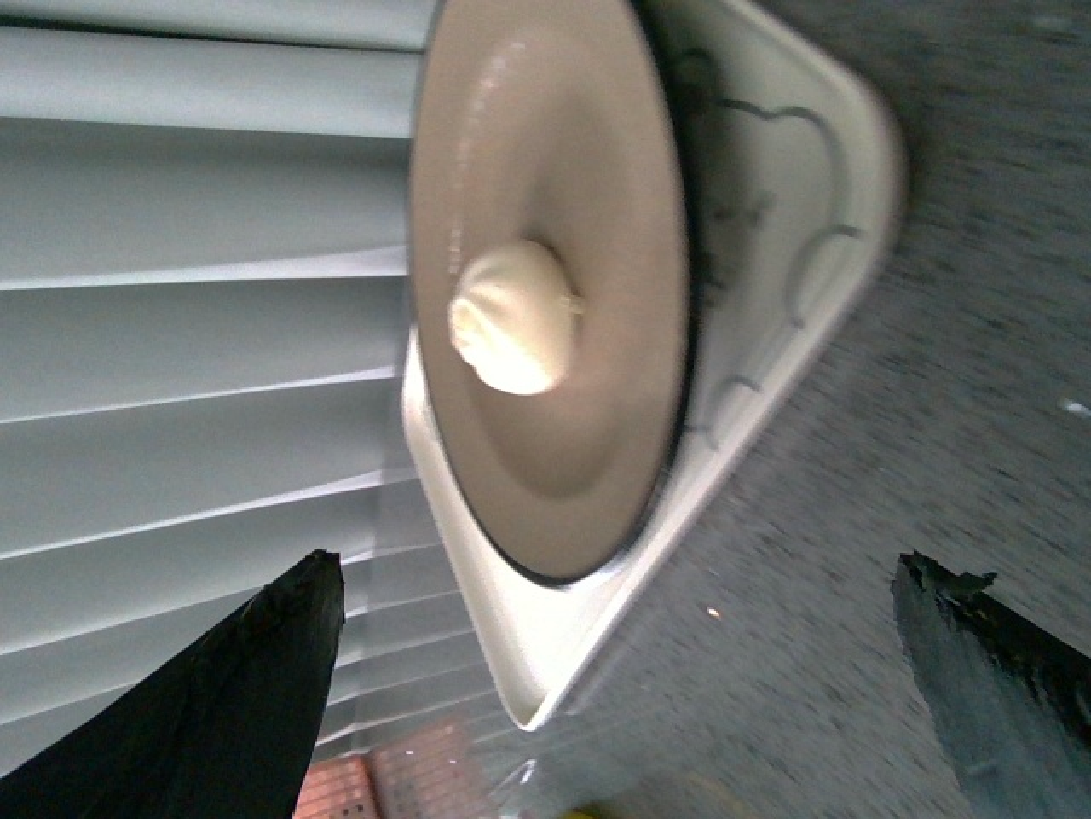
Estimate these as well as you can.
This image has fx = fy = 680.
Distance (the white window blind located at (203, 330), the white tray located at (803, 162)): 49.1 cm
